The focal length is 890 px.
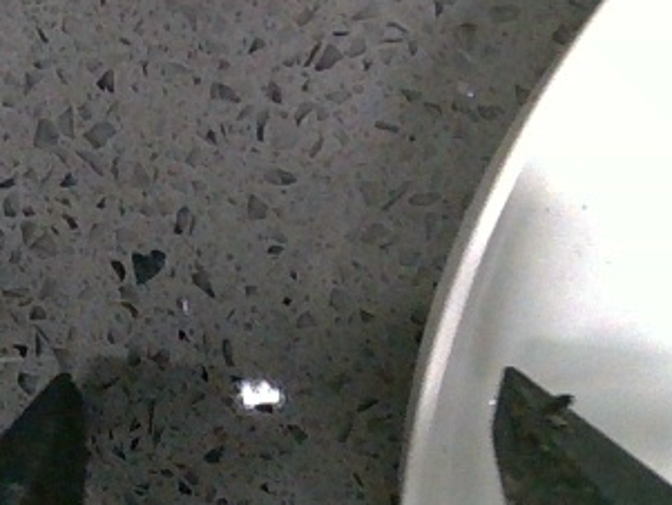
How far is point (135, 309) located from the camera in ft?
0.324

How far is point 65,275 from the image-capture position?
0.096m

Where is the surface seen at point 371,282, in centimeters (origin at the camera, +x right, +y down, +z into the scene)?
(0.4, 0.4, 10.6)

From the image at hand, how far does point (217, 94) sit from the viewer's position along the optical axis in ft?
0.325

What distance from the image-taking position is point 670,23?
10.6 centimetres

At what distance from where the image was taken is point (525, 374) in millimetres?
110

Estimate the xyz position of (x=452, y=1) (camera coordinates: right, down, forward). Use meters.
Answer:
(0.013, -0.029, 0.106)

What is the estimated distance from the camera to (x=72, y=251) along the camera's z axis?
96 millimetres

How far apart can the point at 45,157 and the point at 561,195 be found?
0.059 metres

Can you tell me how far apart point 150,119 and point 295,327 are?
0.029 m

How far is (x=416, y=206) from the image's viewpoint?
107 millimetres

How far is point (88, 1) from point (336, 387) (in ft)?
0.172

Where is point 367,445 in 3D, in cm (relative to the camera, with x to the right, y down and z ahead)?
(0.3, 2.3, 10.8)

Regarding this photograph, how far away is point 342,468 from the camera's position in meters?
0.108

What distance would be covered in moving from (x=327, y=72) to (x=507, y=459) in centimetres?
4.8

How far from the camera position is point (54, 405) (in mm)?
90

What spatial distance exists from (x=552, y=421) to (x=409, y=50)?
4.4 centimetres
